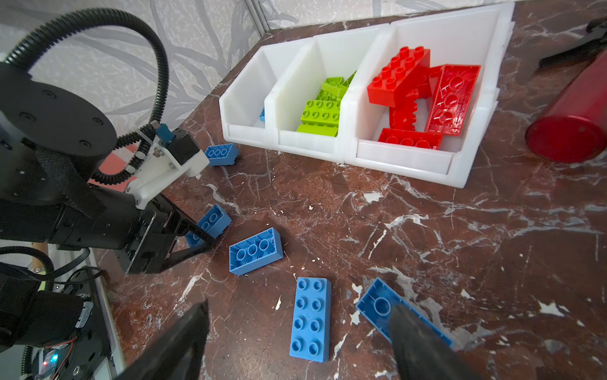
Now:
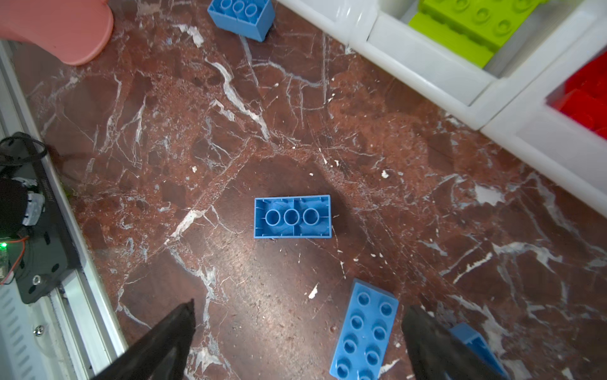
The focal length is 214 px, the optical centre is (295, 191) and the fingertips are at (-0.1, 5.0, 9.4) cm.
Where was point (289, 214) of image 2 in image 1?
[250, 248]
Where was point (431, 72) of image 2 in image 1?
[311, 146]
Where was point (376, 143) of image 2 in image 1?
[302, 192]
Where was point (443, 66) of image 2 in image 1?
[314, 141]
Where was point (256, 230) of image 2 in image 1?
[231, 266]
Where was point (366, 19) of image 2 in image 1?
[274, 135]
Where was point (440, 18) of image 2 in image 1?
[311, 123]
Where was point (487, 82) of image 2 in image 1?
[332, 140]
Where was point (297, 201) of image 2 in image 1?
[255, 239]
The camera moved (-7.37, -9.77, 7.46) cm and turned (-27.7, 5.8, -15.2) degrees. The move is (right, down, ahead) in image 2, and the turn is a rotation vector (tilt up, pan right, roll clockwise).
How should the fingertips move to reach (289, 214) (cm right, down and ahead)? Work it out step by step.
Same point in image 1: (250, 248)
Lens distortion: small
Corrected for the turn = (250, 248) rotated by (27.7, -5.8, 15.2) degrees = (227, 126)
Disparity in y = 126 - 214 = -88 px
Pixels from centre = 126 - 191 = -65 px
Depth = (focal length · move down - pixels from centre · move ahead) / disparity = (214 · (-9.77) - (-65) · 7.46) / (-88) = (-2090.78 - (-484.9)) / (-88) = -1605.88 / (-88) = 18.2 cm
Right of the camera = (x - centre x) · depth / focal length = (289 - 295) · 18.2 / 214 = -0.5 cm
Down from the camera = (y - centre y) · depth / focal length = (214 - 191) · 18.2 / 214 = 2.0 cm
Offset = (right, down, depth) - fingertips = (-0.5, 2.0, 18.2) - (-0.1, 5.0, 9.4) = (-0.4, -3.0, 8.8) cm
Between the fingers? no
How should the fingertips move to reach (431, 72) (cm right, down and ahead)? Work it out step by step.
Same point in image 1: (311, 146)
Lens distortion: small
Corrected for the turn = (311, 146) rotated by (27.7, -5.8, 15.2) degrees = (321, 21)
Disparity in x = 321 - 431 = -110 px
Pixels from centre = 321 - 295 = 26 px
Depth = (focal length · move right - pixels from centre · move ahead) / disparity = (214 · (-7.37) - 26 · 7.46) / (-110) = (-1577.18 - 193.96) / (-110) = -1771.14 / (-110) = 16.1 cm
Right of the camera ≈ 10.3 cm
Down from the camera ≈ -8.4 cm
Offset = (right, down, depth) - fingertips = (10.3, -8.4, 16.1) - (-0.1, 5.0, 9.4) = (10.4, -13.4, 6.7) cm
Between the fingers? no
